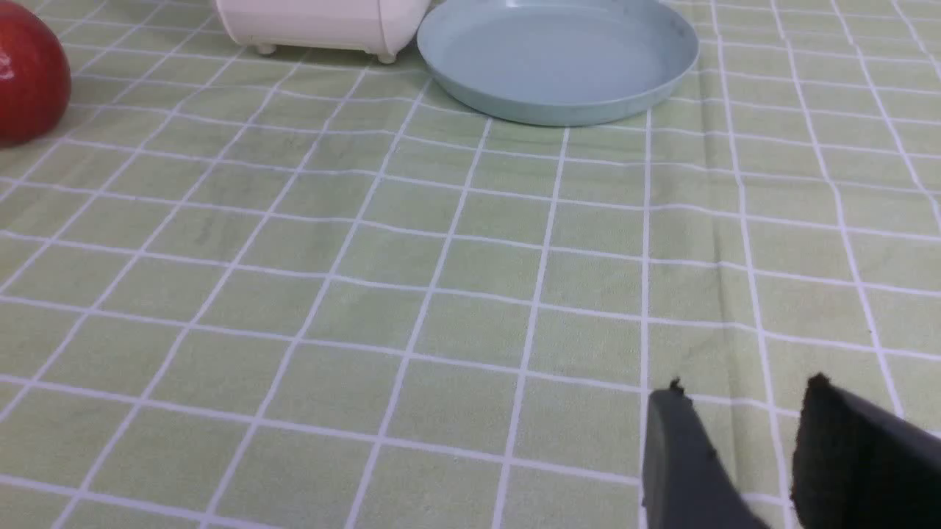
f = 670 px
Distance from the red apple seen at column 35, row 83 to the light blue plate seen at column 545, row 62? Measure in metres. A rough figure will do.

0.31 meters

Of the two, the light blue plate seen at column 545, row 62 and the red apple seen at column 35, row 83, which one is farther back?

the light blue plate

